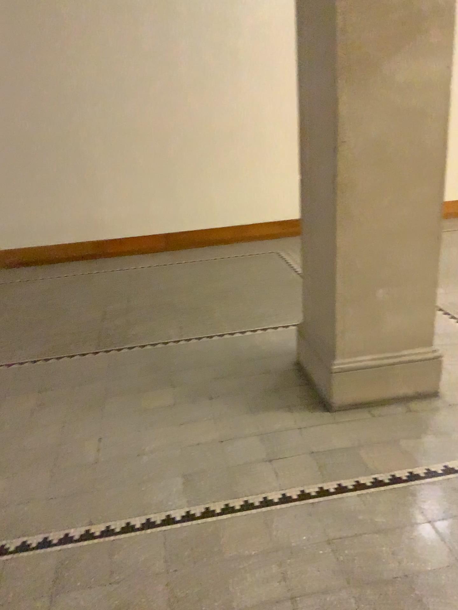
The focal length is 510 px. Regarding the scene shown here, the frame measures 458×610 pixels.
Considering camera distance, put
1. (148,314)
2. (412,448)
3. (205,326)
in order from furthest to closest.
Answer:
(148,314) → (205,326) → (412,448)

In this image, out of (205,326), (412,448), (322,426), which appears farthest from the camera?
(205,326)

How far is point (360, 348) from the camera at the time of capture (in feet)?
8.61

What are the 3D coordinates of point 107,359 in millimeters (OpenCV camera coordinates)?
(-823, 420, 3451)

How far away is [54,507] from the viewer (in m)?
2.15

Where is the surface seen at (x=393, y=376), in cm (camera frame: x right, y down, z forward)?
(87, 41, 267)

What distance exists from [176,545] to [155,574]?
138 millimetres

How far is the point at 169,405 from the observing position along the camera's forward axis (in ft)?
9.36

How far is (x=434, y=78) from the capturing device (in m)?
2.22

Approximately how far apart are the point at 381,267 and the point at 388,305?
0.22 metres

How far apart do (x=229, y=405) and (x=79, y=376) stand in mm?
1065

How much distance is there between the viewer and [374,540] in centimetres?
186

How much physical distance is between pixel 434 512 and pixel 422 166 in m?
1.49

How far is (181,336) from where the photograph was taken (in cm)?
374

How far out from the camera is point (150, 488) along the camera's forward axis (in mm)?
2213

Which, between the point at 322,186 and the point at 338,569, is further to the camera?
the point at 322,186

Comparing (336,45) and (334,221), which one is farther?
(334,221)

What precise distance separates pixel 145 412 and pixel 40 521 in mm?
835

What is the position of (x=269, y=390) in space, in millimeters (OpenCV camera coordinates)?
(240, 534, 2916)

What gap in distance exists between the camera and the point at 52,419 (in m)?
2.79

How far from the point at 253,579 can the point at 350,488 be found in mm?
591

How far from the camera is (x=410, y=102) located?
223 cm

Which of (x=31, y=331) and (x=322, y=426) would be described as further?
(x=31, y=331)
